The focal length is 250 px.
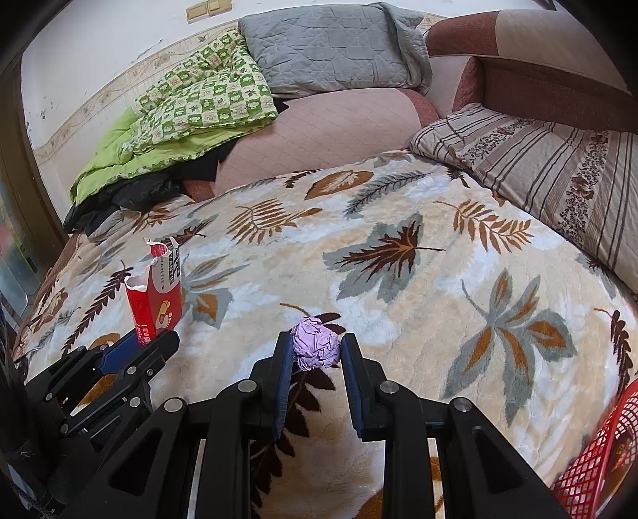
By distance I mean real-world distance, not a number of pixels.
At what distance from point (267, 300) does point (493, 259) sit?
0.272 metres

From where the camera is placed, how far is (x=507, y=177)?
0.334 m

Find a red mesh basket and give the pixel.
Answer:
(598, 451)

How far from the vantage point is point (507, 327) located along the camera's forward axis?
6.75 inches

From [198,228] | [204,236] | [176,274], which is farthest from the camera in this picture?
[198,228]

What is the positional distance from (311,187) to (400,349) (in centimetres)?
38.3

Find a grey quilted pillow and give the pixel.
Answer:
(331, 47)

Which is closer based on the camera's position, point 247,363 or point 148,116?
point 247,363

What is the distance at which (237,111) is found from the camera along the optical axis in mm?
489

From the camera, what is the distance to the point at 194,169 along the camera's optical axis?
0.565 m

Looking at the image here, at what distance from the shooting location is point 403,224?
32.6 cm

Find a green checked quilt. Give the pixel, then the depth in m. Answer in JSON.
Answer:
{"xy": [199, 103], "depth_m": 0.474}

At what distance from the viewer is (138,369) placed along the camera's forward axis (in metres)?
0.102

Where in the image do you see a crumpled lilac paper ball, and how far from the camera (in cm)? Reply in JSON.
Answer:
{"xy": [317, 345], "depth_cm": 12.4}

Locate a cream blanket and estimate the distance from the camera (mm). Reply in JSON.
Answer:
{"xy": [399, 224], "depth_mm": 329}

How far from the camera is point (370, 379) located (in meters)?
0.084

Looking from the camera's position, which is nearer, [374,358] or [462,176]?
[374,358]

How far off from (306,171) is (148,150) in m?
0.450

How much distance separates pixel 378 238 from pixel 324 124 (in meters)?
0.425

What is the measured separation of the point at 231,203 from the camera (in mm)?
488

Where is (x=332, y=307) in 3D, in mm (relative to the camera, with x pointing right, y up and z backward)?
(17, -31, -241)

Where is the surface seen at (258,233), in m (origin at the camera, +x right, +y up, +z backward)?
(-0.087, 0.066, -0.370)
